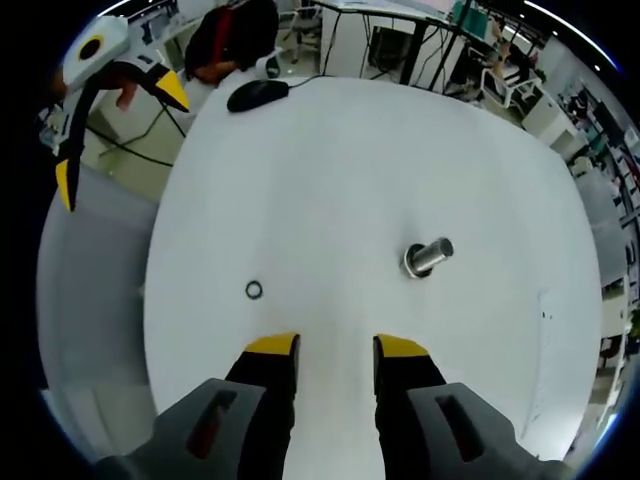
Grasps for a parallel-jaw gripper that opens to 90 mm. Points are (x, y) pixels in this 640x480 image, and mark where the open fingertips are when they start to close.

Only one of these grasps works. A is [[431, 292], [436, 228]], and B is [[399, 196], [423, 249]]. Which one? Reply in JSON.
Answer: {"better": "A", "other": "finger_hits_object"}

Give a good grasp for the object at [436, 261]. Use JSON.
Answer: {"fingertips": [[417, 234], [439, 279]]}

